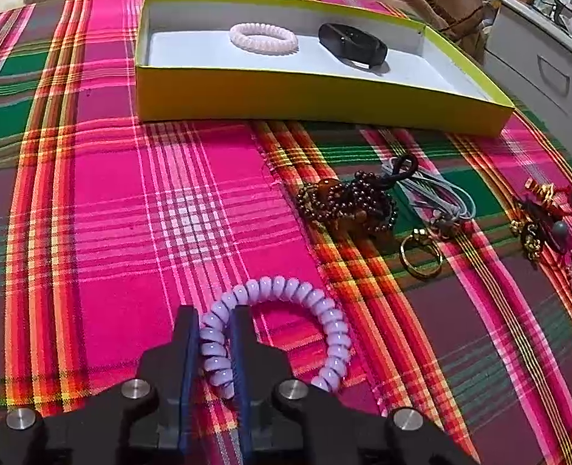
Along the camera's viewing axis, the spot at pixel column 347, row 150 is 0.21 m out.
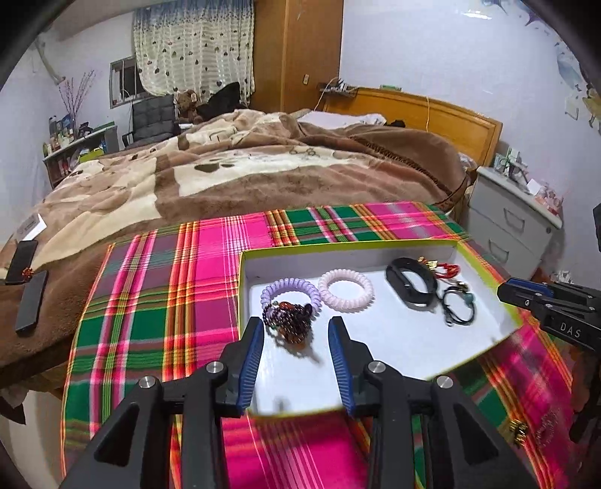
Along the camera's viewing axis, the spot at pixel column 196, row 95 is 1.63 m out.
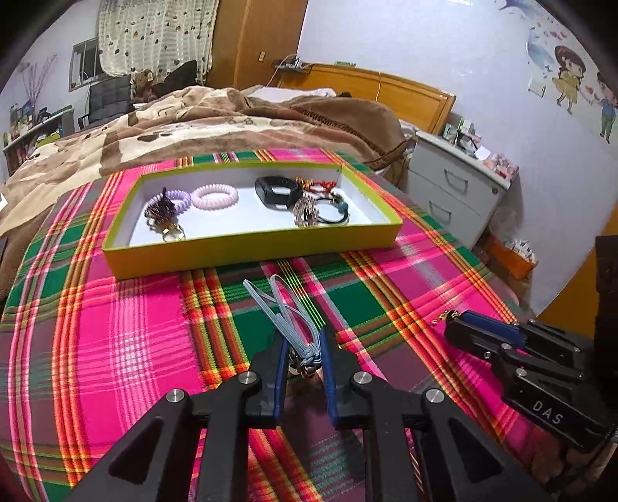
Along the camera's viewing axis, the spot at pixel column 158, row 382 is 0.11 m out.
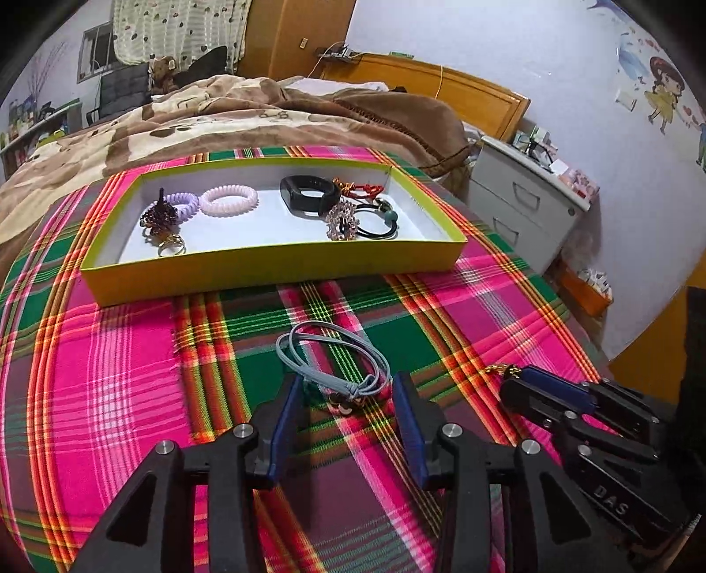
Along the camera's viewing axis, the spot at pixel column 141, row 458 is 0.08 m out.
